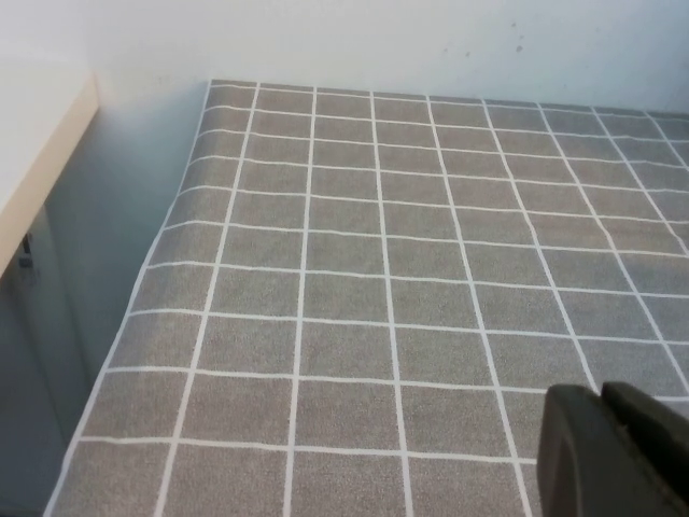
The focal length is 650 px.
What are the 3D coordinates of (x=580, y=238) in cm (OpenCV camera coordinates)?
(15.4, -1.8, 41.9)

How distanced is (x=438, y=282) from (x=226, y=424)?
0.500 feet

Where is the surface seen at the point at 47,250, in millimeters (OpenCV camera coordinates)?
(-287, -17, 645)

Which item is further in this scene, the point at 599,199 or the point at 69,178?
the point at 69,178

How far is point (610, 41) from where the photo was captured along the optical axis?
1.849 feet

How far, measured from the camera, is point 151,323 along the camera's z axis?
33.9 cm

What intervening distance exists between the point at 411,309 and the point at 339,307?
0.040 m

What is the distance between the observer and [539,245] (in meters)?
0.411

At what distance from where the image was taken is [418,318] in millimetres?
357

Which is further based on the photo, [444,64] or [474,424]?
[444,64]

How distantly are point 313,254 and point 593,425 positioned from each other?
1.010ft

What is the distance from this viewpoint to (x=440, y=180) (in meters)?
0.467

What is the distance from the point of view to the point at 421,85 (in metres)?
0.584

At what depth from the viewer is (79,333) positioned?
0.738 m

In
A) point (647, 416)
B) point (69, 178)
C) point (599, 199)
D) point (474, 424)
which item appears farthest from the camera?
point (69, 178)

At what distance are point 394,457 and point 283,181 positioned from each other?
22.9cm

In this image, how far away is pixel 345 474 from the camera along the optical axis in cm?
28.0

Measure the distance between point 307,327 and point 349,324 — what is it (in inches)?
0.90

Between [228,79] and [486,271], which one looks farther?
[228,79]

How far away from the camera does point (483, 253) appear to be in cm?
40.3

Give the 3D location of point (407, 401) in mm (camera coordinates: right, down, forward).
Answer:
(32, 65, 313)

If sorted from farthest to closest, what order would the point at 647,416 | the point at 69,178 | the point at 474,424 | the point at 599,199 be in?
the point at 69,178
the point at 599,199
the point at 474,424
the point at 647,416

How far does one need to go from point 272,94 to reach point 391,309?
10.96 inches
